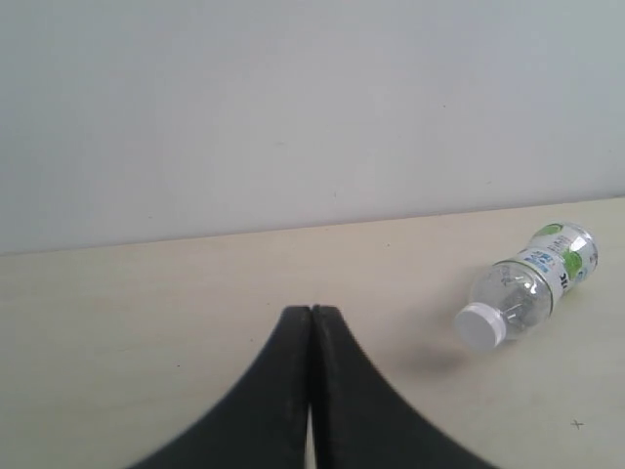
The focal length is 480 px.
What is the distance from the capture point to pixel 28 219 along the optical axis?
633mm

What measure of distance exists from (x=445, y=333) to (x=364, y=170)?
29.7 centimetres

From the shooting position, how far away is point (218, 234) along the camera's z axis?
0.697 meters

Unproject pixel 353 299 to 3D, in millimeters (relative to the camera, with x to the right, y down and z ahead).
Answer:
(47, 96, 533)

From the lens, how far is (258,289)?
21.84 inches

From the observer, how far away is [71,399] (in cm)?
40.4

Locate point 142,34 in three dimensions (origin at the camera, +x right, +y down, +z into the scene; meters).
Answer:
(-0.195, -0.206, 0.560)

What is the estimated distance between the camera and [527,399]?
397 millimetres

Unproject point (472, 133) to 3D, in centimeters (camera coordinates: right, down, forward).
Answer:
(23.9, -11.8, 71.5)

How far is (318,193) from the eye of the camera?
0.708 m

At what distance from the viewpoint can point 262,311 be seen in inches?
20.31

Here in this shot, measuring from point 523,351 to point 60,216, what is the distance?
576 mm

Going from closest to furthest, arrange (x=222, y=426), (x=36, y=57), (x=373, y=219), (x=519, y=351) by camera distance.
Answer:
(x=222, y=426) → (x=519, y=351) → (x=36, y=57) → (x=373, y=219)

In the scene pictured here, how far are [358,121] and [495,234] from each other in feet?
0.823

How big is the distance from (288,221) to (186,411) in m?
0.367

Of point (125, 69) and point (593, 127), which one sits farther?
point (593, 127)

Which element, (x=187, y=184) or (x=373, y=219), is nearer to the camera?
(x=187, y=184)

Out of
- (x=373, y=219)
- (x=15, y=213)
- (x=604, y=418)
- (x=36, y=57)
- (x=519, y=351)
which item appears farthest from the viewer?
(x=373, y=219)

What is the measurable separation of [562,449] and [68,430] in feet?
1.212

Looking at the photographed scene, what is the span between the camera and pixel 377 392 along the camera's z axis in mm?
79

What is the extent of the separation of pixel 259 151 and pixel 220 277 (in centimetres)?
18.2

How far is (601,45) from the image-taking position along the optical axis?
27.26 inches

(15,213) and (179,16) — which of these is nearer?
(179,16)
